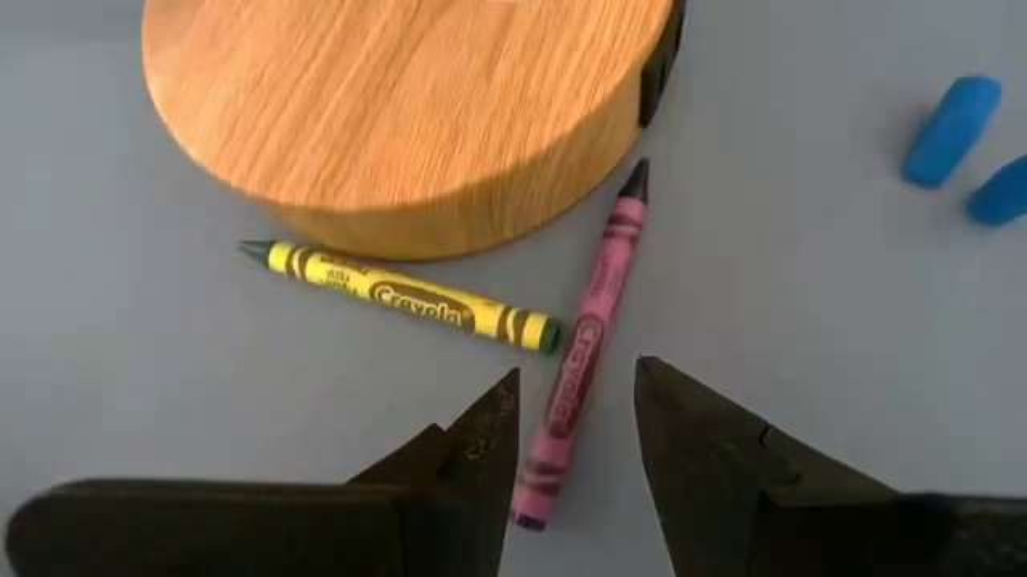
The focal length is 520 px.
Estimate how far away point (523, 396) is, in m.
0.13
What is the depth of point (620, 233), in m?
0.13
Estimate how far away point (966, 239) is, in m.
0.12
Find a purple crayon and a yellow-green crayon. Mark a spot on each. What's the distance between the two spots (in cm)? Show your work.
Purple crayon: pixel (539, 480), depth: about 11.5 cm
Yellow-green crayon: pixel (522, 327), depth: about 12.4 cm
Offset in the image plane: about 3.3 cm
Depth offset = 12.4 - 11.5 = 0.9 cm
Distance = sqrt(offset in the image plane^2 + depth offset^2) = sqrt(3.3^2 + 0.9^2) = 3.4 cm
